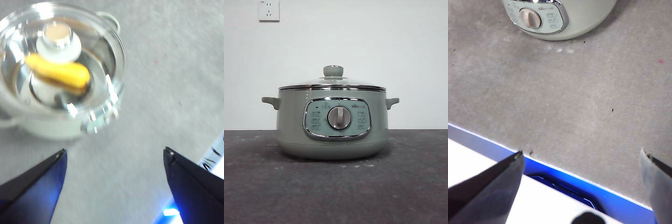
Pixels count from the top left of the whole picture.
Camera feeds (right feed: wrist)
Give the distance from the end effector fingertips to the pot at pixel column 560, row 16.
312 mm
